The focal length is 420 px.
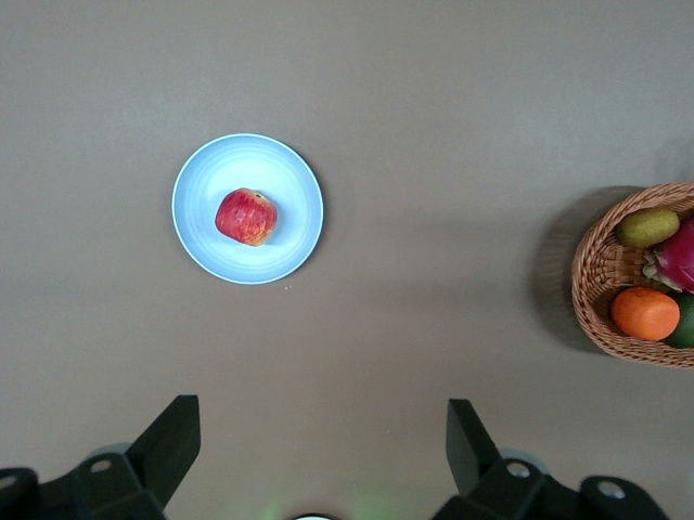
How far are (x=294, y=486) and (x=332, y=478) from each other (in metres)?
0.063

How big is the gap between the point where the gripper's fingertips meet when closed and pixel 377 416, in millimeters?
516

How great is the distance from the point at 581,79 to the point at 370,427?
0.577 m

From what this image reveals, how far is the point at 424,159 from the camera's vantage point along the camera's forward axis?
0.568m

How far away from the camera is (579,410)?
65.3 centimetres

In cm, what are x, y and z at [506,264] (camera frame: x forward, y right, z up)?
(60.1, 22.4, 0.0)

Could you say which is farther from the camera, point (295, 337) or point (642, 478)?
point (642, 478)

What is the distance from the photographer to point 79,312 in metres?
0.604

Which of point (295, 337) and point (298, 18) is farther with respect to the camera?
point (295, 337)

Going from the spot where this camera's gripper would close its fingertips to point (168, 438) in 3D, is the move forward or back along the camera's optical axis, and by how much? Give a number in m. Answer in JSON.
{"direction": "back", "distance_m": 0.039}

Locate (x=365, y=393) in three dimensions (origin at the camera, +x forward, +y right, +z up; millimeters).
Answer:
(639, 24, -197)

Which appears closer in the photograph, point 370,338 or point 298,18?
point 298,18

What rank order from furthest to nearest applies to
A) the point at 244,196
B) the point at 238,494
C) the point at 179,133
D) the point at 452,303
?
1. the point at 238,494
2. the point at 452,303
3. the point at 179,133
4. the point at 244,196

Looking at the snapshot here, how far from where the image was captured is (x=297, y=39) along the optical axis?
53.2cm

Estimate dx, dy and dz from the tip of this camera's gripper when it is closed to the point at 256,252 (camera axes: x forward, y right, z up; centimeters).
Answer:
(41.6, -11.9, 7.8)

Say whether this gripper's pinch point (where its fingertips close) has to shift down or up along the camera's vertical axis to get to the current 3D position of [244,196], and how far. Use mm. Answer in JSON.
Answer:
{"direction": "up", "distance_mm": 145}

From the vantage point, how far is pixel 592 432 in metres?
0.661

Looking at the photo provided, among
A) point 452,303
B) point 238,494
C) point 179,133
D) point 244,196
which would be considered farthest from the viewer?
point 238,494

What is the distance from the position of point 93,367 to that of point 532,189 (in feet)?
2.257

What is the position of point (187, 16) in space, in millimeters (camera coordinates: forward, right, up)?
(524, -205, 312)

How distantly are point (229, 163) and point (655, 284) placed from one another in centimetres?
60.6

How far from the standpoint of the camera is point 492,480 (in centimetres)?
10.3

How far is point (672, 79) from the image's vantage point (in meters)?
0.551

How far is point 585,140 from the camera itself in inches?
22.29

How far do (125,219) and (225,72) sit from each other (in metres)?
0.241

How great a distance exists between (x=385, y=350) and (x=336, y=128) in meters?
0.324

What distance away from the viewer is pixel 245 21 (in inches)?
20.71
